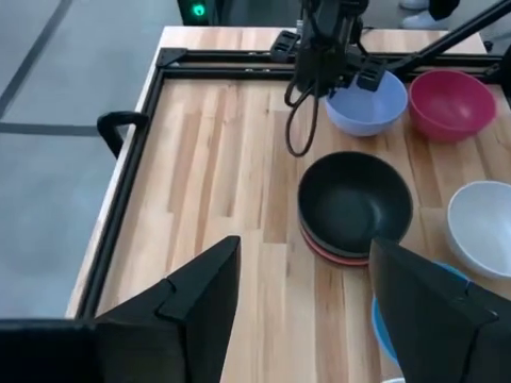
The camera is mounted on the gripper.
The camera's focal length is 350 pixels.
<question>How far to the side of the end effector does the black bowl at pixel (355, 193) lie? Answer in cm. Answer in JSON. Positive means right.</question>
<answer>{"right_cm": 10.1}</answer>
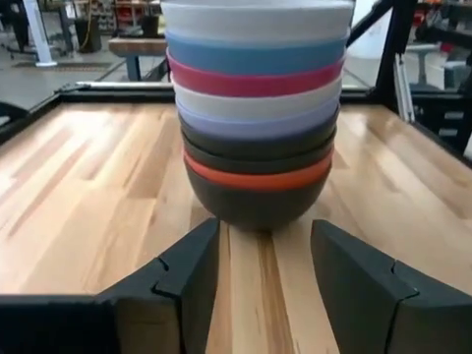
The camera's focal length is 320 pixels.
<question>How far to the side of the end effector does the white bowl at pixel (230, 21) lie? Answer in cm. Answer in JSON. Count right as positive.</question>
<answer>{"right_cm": -1.8}</answer>
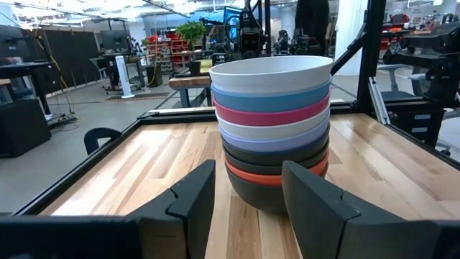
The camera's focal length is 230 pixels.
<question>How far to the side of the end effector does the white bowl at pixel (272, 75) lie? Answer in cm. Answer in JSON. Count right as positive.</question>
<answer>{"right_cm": 2.9}</answer>
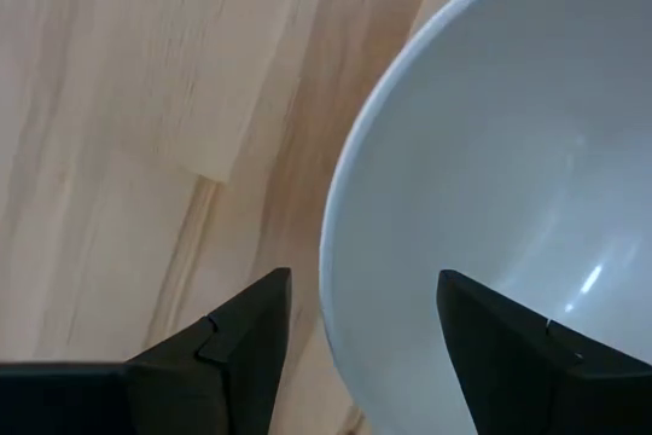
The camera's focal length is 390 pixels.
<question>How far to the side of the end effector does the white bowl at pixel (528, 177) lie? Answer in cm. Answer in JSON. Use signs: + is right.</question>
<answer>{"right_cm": 6.7}</answer>
